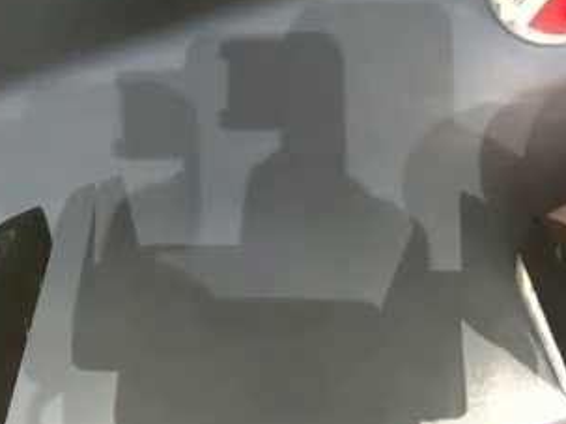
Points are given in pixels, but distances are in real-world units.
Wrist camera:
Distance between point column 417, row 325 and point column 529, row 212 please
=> 43 mm
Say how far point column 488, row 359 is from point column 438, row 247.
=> 31 mm
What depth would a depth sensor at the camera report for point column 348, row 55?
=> 179 mm
